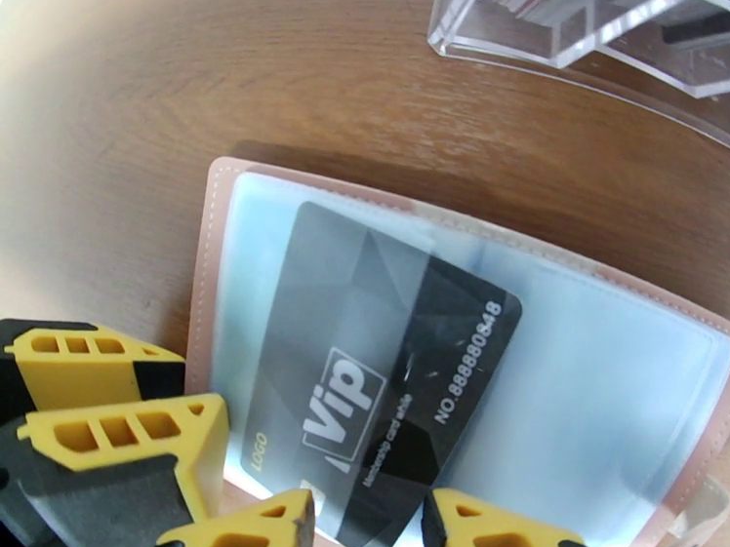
Along its own axes, the gripper should go toward the card holder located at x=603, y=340 by 1.9 in to the right and 1.4 in up.
The remaining forward travel before the fingers are even with the card holder is 0.5 in.
Measured from the fingertips in the gripper frame, the black VIP credit card located at x=385, y=340 lies 0.1 in to the left, 1.3 in up and 0.8 in forward.
